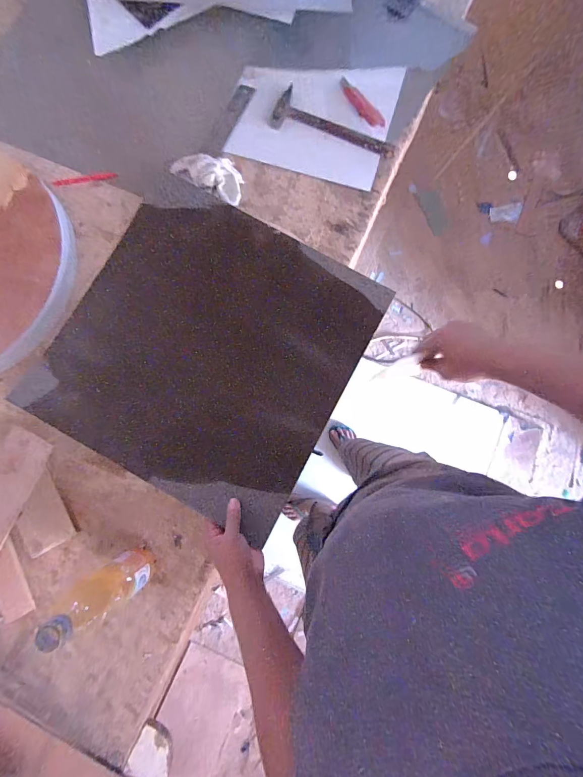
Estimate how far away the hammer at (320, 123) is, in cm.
73.8
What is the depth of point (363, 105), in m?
0.739
